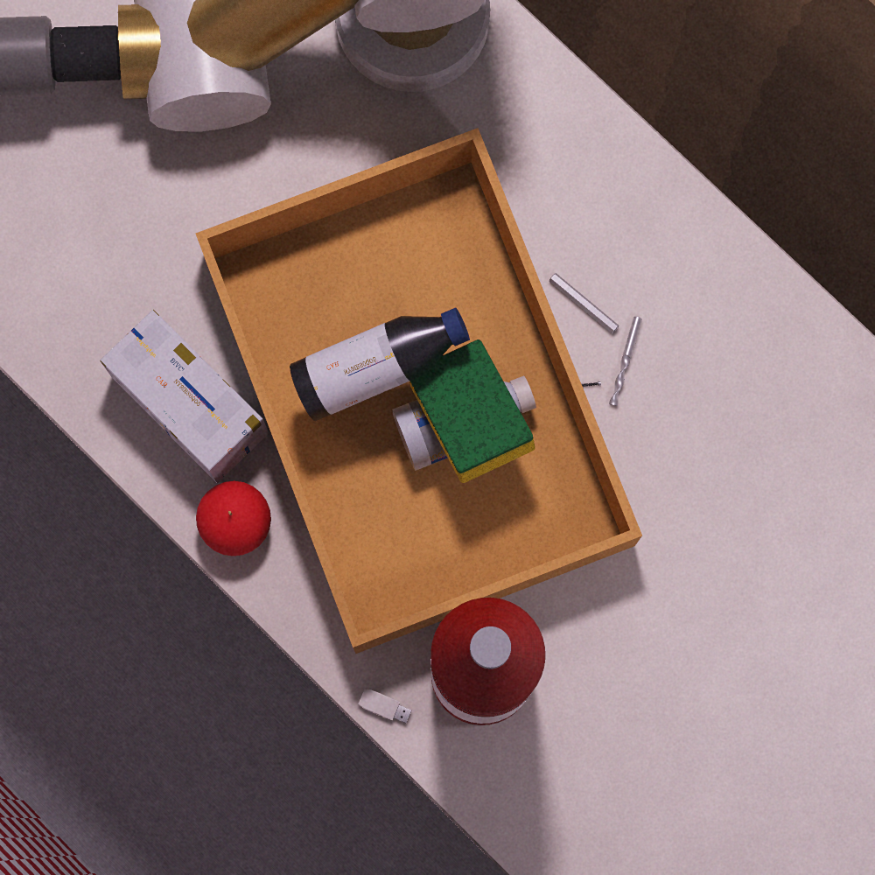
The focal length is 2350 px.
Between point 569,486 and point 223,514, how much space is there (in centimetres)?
30.3

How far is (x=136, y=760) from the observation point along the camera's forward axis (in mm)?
2678

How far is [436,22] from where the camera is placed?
77.68 inches

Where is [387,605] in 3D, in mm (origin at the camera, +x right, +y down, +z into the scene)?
(-44, 145, 2038)

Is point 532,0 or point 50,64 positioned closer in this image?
point 50,64

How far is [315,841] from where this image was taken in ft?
8.740

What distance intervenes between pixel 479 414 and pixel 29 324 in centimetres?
41.7

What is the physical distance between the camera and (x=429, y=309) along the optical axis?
208.1 centimetres

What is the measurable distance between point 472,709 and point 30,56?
0.685m

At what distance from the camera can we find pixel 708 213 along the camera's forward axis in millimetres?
2099

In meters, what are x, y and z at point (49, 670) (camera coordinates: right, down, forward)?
(-0.444, 0.267, 2.695)

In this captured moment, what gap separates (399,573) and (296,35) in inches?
18.42

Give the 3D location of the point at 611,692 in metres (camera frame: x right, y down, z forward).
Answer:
(0.150, 0.220, 2.029)

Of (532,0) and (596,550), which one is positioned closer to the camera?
(596,550)

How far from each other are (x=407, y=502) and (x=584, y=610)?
0.590 ft

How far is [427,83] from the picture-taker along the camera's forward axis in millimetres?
2093

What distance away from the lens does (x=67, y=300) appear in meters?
2.084

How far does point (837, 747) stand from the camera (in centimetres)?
202.2

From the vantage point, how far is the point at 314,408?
1.974 meters

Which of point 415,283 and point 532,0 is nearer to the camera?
point 415,283

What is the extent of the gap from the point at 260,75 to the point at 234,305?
20.4 centimetres
